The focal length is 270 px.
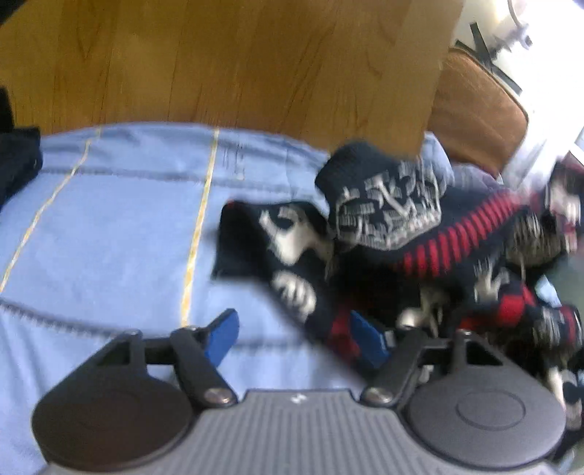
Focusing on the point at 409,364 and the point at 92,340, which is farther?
the point at 92,340

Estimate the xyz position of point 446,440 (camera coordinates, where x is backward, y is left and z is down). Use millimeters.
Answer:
(-40, -31, 40)

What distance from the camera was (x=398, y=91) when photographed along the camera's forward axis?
0.930ft

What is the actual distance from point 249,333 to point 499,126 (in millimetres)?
538

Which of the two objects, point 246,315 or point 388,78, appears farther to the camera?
point 388,78

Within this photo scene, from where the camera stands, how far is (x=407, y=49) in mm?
245

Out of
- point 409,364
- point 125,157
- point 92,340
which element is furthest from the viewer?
point 125,157

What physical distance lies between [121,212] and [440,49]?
40.3cm

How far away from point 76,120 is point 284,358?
35.7cm

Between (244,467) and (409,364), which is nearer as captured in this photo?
(244,467)

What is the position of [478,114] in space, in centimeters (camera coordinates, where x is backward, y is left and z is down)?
(-33.6, -30.1, -22.2)

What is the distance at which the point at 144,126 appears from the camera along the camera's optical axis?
26.0cm

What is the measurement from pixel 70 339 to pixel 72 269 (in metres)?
0.05

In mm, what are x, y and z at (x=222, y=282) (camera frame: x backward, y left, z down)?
(-174, 48, 22)

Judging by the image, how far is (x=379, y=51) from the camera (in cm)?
24.7

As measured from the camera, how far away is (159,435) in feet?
0.14

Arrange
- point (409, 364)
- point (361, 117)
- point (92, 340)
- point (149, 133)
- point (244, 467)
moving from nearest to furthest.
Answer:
point (244, 467) < point (409, 364) < point (92, 340) < point (149, 133) < point (361, 117)

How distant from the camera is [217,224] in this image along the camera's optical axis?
8.08 inches

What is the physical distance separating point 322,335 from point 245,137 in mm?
238

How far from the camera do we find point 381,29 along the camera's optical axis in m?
0.23

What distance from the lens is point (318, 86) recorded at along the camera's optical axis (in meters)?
0.28

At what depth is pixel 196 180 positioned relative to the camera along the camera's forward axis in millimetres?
231

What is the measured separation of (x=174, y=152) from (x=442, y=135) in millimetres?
371
